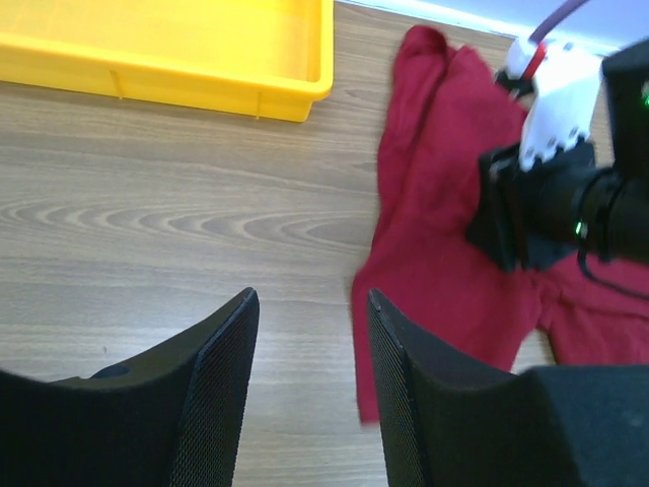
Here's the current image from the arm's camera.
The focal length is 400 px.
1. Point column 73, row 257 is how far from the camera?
313mm
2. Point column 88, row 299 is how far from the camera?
304mm
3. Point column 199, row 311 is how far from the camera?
318mm
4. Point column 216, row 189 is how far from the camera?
359mm
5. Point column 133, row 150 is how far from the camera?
356mm
